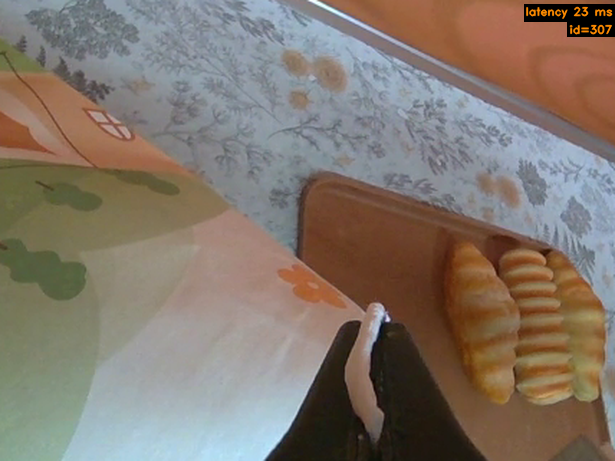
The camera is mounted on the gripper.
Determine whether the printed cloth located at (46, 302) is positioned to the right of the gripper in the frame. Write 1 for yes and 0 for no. 0
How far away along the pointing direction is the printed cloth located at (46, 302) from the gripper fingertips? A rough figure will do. About 108 mm.
